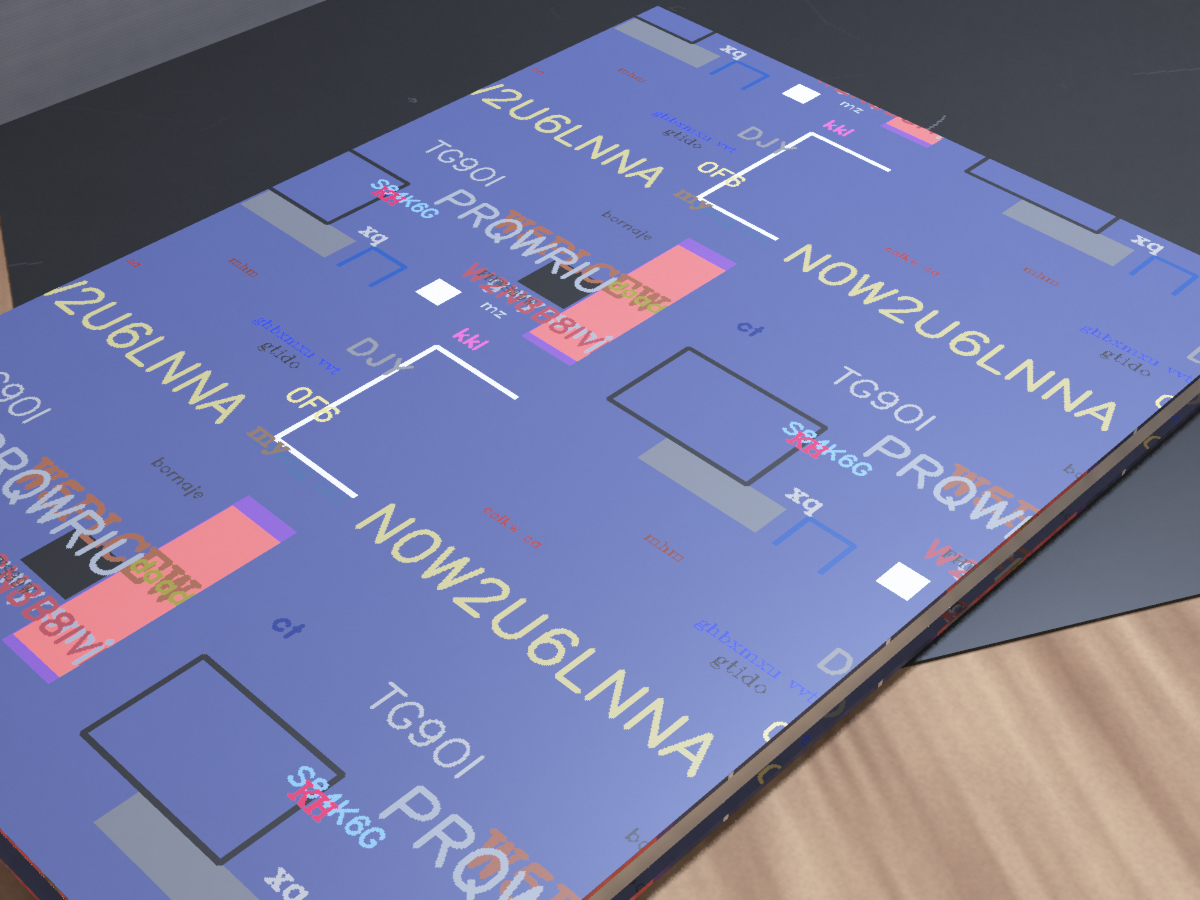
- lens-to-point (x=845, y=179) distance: 0.315 meters.
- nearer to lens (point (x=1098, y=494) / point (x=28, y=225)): Point (x=1098, y=494).
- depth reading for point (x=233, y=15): 0.365 meters.
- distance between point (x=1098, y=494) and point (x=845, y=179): 0.078 meters.
